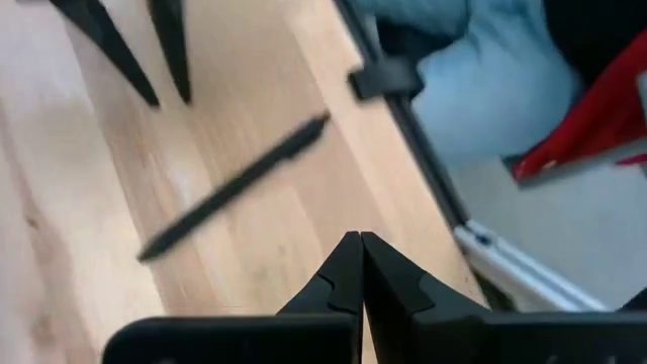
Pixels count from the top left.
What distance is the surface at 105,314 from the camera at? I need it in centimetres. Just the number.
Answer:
16.5
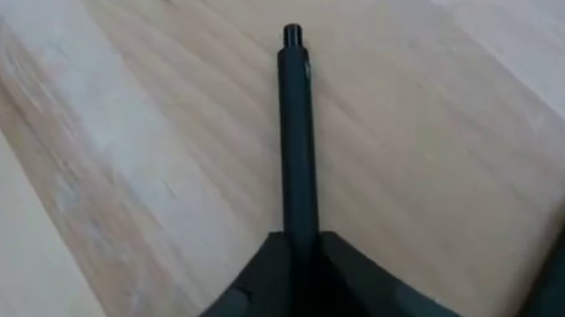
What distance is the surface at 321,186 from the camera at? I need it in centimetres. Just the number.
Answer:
9.9
